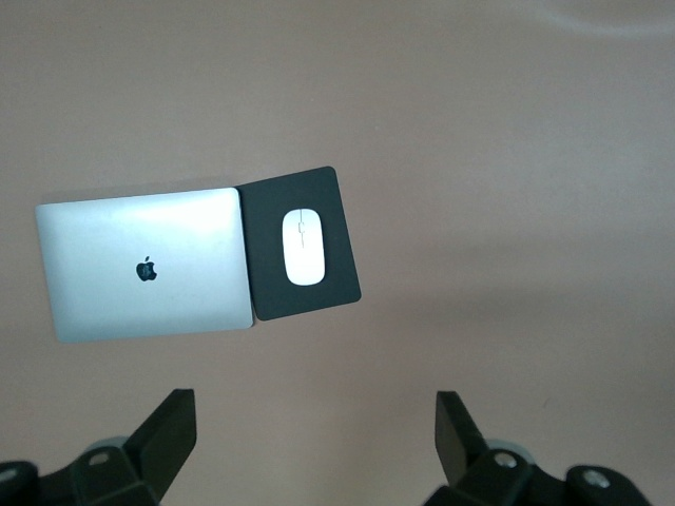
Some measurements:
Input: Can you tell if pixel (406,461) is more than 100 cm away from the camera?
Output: no
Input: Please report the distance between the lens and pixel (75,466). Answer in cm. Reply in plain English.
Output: 10.1 cm from the camera.
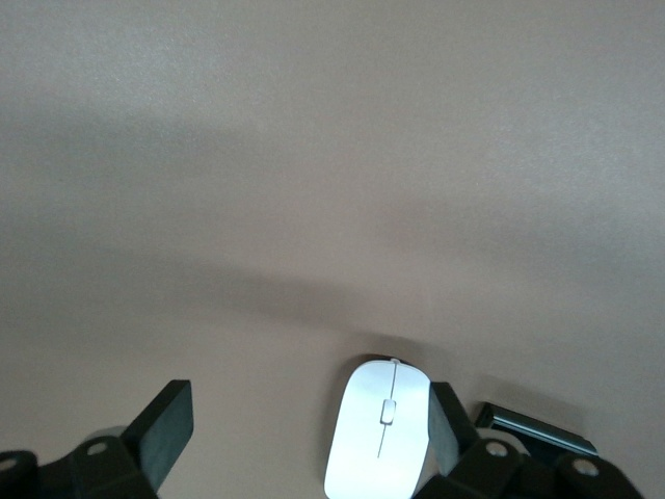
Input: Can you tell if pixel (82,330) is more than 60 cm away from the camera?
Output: no
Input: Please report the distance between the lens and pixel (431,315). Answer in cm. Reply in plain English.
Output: 24.5 cm from the camera.
